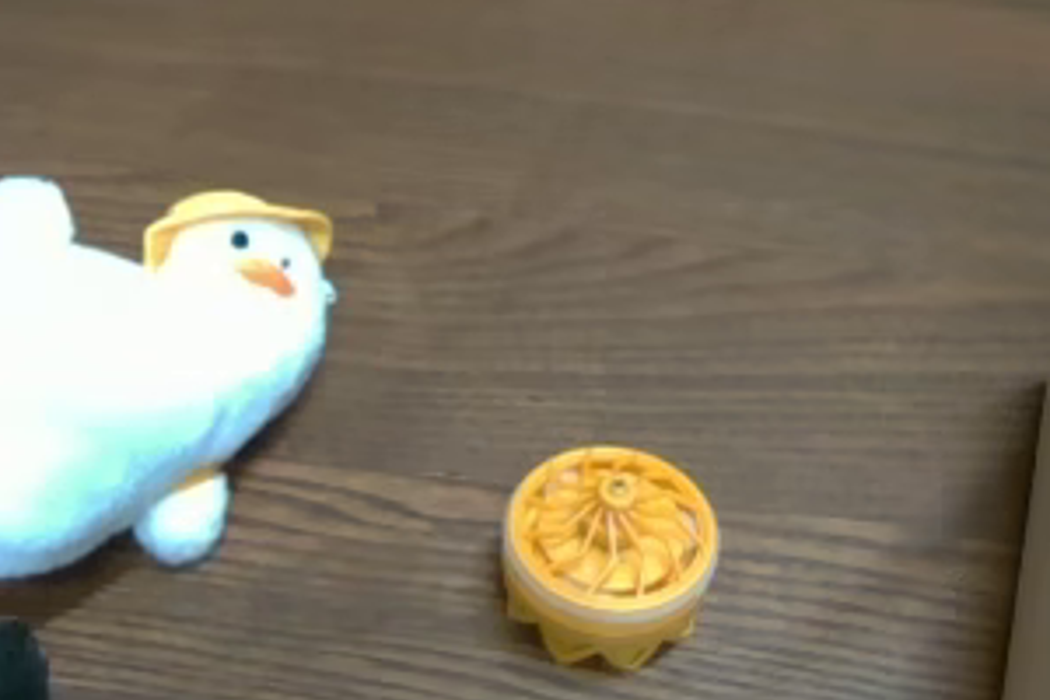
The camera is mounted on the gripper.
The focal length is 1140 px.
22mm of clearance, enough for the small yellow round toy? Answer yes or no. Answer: no
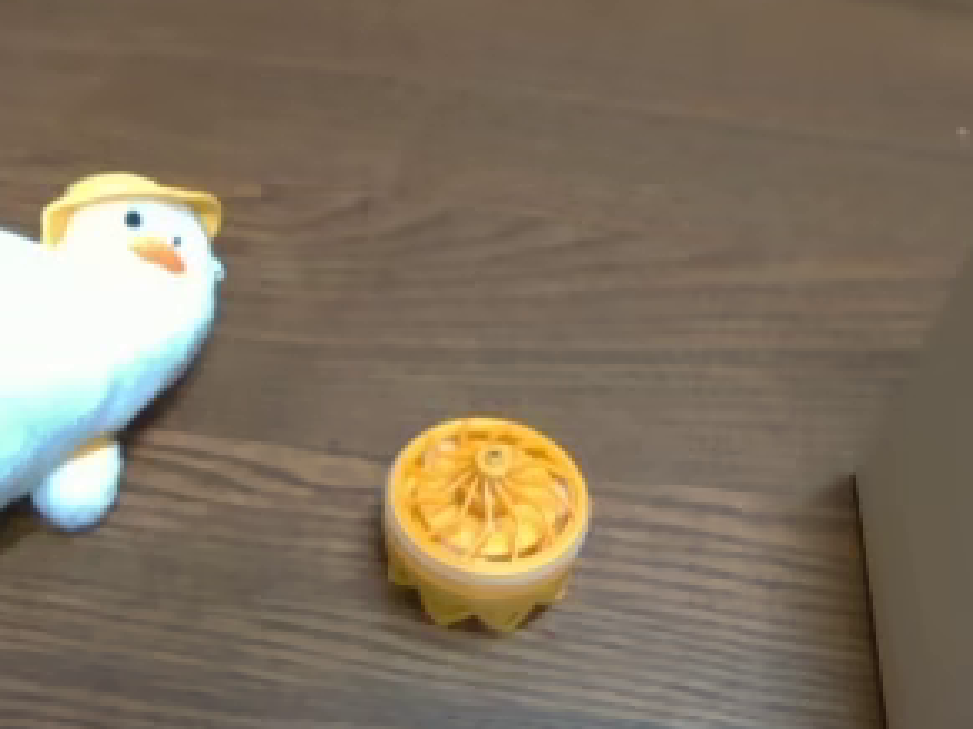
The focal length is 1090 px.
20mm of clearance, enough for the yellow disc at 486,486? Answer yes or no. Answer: no
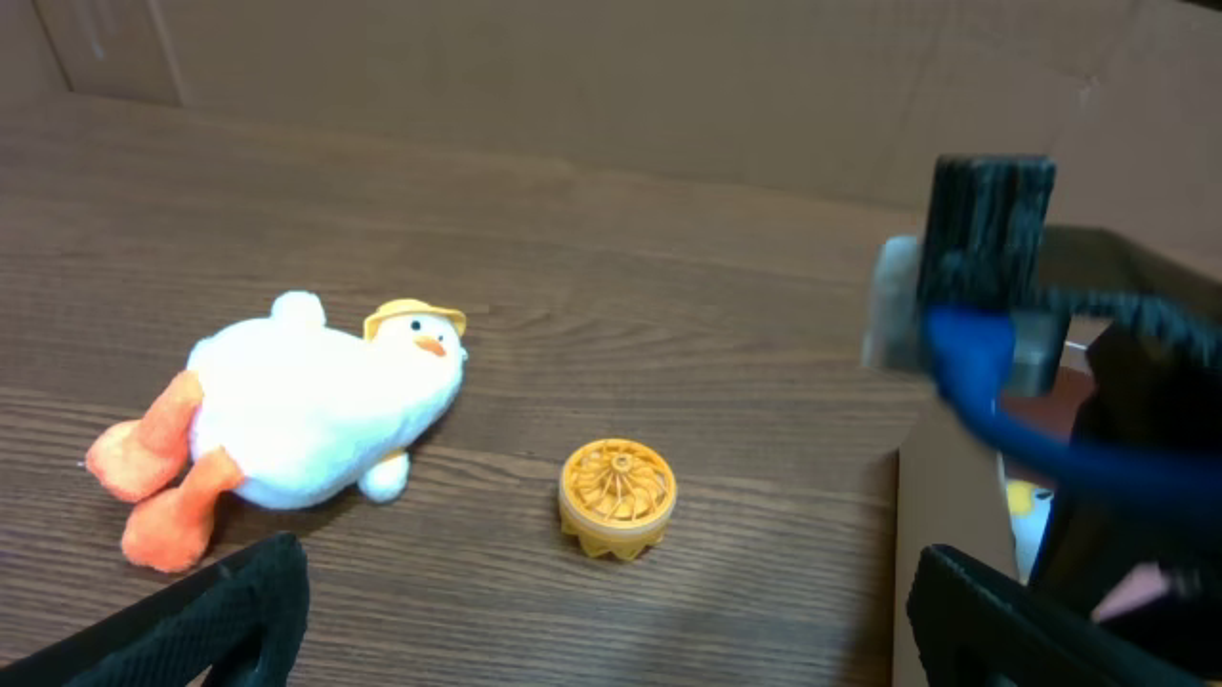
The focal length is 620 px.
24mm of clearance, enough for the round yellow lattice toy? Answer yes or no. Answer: no
